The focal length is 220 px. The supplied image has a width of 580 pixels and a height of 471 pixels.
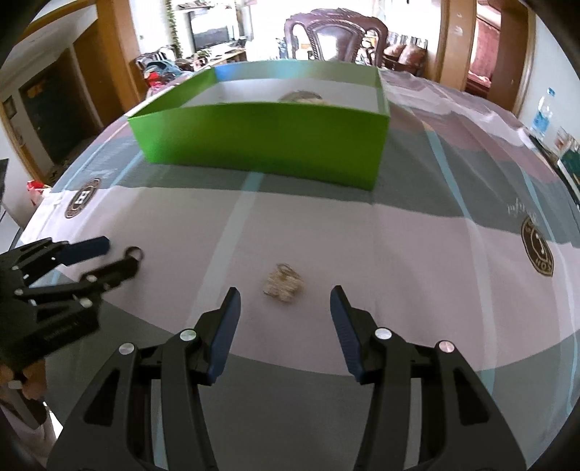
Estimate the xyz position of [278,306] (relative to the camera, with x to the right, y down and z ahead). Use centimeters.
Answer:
(-0.5, 4.4, 13.3)

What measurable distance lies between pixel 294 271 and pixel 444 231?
0.428ft

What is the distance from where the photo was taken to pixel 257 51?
3.413 m

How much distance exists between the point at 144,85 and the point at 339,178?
3.404 m

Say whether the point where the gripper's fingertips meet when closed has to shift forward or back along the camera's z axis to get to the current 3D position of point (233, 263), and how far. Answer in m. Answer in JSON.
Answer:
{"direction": "forward", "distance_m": 0.024}

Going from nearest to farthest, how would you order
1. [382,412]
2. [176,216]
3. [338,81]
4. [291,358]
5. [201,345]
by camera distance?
[382,412] → [201,345] → [291,358] → [176,216] → [338,81]

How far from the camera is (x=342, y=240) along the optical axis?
158mm

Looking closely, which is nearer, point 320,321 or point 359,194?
point 320,321

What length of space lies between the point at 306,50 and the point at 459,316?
18.486 feet

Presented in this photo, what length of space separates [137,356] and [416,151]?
11.83 inches

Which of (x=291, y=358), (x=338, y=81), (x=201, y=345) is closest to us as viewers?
(x=201, y=345)

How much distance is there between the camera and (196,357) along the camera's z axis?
0.218ft

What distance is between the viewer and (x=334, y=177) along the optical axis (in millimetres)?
186

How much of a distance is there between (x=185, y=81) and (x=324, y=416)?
1.317 feet

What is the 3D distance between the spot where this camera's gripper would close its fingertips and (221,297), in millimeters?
45

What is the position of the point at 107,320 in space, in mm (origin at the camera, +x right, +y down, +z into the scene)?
(-145, 68, 127)

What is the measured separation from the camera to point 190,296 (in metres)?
0.139

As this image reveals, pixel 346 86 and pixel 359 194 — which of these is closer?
pixel 359 194

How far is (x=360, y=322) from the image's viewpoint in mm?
85

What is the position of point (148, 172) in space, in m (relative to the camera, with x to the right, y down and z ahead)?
(-0.174, -0.079, 0.234)

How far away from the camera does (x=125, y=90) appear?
197.0 cm

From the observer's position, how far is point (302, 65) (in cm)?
26.5

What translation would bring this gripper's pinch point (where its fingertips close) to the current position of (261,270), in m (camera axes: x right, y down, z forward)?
(-0.018, -0.013, 0.020)

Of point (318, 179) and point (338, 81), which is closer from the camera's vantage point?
point (318, 179)

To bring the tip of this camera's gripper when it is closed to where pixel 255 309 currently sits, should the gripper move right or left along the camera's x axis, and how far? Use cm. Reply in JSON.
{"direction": "left", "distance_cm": 2.1}

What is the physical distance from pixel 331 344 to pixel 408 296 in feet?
0.197

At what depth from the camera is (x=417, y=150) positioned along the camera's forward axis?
0.222 m
